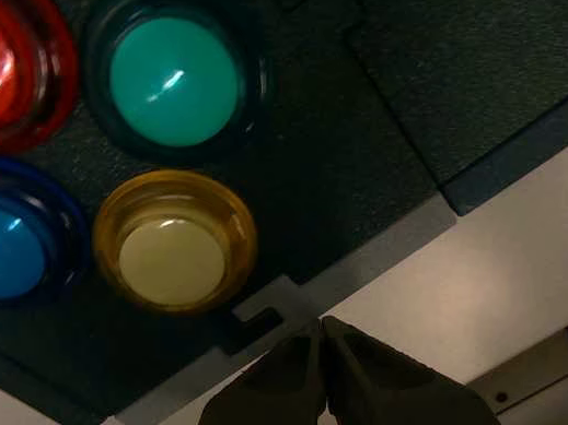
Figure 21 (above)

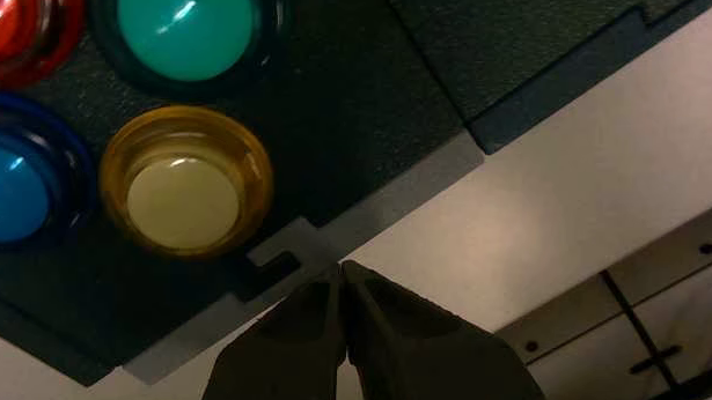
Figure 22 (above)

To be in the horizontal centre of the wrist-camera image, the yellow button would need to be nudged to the right.
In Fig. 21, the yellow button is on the left.
